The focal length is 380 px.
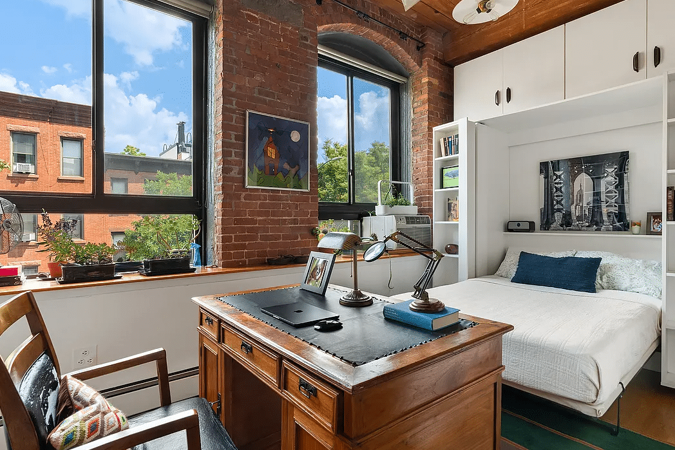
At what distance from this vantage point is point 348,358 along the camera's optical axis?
1.12 meters

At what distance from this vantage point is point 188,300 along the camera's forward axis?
98.7 inches

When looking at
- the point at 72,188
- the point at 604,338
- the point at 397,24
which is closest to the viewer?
the point at 604,338

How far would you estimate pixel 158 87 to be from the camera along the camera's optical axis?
285 centimetres

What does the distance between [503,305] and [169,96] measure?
2.87m

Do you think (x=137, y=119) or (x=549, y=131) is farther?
(x=549, y=131)

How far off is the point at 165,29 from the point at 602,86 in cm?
356

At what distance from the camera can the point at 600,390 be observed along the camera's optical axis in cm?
179

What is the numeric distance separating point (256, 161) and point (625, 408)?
118 inches

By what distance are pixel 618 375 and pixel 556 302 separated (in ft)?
2.59

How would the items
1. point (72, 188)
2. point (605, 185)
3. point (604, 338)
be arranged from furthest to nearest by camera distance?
point (605, 185) → point (72, 188) → point (604, 338)

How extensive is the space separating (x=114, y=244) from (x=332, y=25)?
2.66 meters

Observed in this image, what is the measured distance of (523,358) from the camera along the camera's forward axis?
2.03 metres

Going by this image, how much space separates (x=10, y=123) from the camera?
230 cm

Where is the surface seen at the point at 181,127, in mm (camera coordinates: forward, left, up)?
(2955, 1216, 760)

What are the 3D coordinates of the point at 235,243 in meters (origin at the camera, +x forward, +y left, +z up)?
(2.91, 0.78, -0.14)

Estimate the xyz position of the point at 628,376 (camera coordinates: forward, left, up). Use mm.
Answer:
(2172, -1617, -843)

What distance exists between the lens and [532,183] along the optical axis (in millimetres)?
3975

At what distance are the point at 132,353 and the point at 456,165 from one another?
3.41m

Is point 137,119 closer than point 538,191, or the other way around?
point 137,119

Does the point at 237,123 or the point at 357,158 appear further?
the point at 357,158

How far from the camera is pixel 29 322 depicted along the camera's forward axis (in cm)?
126

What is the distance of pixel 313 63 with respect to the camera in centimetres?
337
